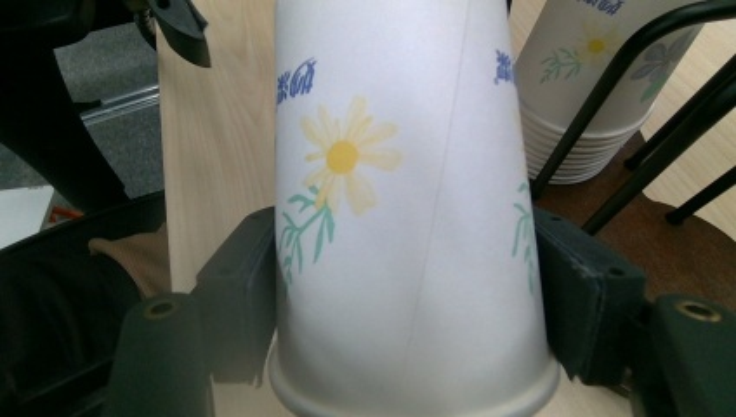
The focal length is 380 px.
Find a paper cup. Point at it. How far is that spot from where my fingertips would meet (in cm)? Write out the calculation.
Where the fingertips would meet: at (397, 230), depth ~ 11.2 cm
Paper cup: at (412, 339), depth ~ 5.7 cm
Forward = object depth - fingertip depth = 5.7 - 11.2 = -5.5 cm
Right of the fingertips ~ -0.2 cm
Down from the fingertips ~ 1.3 cm
Total distance = sqrt(forward**2 + right**2 + down**2) = sqrt((-5.5)**2 + (-0.2)**2 + 1.3**2) = 5.7 cm
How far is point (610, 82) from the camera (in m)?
0.138
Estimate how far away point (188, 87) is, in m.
0.298
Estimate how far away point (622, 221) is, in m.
0.206
